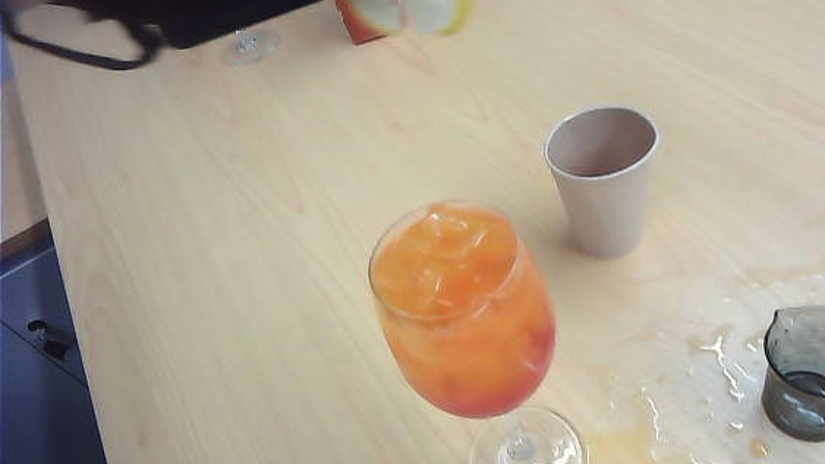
measured depth of the goblet at [465, 311]:
254 millimeters
the paper cup at [601, 179]_width:
68 millimeters
the paper cup at [601, 179] length estimate:
105 millimeters
